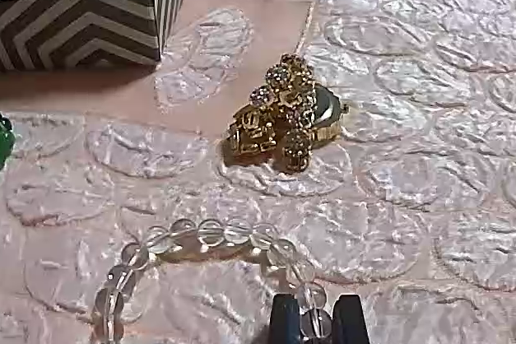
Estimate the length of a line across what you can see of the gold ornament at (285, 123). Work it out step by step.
Real span ≈ 2.8 cm
Endpoints: (248, 98), (317, 146)
Span in the image = √((317 − 248)² + (146 − 98)²) = 84 px
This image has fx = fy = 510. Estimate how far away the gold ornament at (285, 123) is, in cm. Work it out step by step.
Depth = focal length × real span / span in the image = 510 × 2.8 / 84 = 17.0 cm
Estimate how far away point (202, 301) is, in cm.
13.1
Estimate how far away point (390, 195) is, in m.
0.16
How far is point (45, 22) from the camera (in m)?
0.17
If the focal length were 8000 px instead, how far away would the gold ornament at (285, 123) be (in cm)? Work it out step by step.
Depth = focal length × real span / span in the image = 8000 × 2.8 / 84 = 266.7 cm
